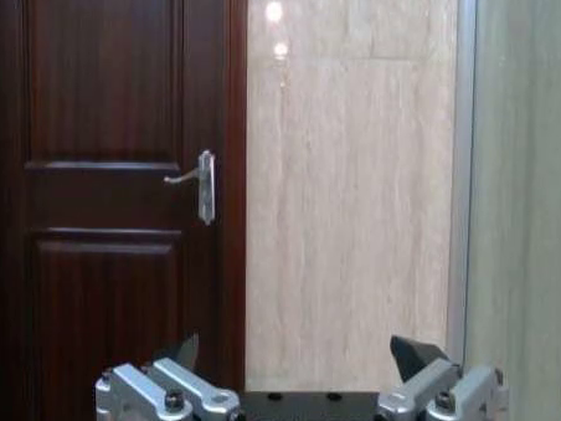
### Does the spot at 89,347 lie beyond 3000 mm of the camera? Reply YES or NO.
NO.

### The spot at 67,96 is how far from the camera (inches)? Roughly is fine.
42 in.

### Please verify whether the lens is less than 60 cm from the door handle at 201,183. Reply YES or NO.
NO.

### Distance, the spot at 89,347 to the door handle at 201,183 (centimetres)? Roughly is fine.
47 cm.

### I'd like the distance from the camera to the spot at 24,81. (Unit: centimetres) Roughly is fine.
107 cm.

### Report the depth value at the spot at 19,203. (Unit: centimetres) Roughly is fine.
108 cm.

